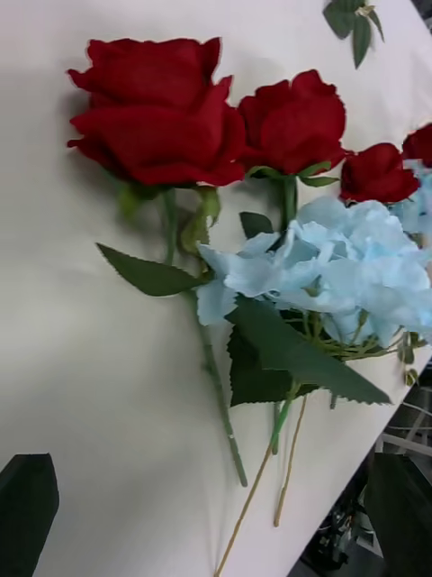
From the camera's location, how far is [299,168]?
0.248 meters

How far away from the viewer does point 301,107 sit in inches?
8.81

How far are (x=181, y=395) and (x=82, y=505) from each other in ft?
0.274

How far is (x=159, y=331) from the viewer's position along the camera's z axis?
0.222 meters

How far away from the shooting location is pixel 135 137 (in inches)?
5.61

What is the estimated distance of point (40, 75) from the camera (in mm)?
160

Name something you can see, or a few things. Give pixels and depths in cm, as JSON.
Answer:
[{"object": "roses", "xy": [152, 112], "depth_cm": 13.4}]

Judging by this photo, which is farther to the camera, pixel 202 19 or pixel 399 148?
pixel 399 148

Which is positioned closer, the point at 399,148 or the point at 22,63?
the point at 22,63

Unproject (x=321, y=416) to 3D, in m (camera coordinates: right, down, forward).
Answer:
(0.127, 0.151, 0.414)

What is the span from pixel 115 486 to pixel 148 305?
0.107 meters

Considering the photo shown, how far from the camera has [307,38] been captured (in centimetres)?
33.5

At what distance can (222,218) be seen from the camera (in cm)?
26.0

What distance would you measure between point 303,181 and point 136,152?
6.32 inches

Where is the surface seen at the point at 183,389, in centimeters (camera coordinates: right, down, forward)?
(-2.1, 6.9, 24.1)

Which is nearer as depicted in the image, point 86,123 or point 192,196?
point 86,123

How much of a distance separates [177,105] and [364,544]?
354.6 cm

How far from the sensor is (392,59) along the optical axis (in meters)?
0.526
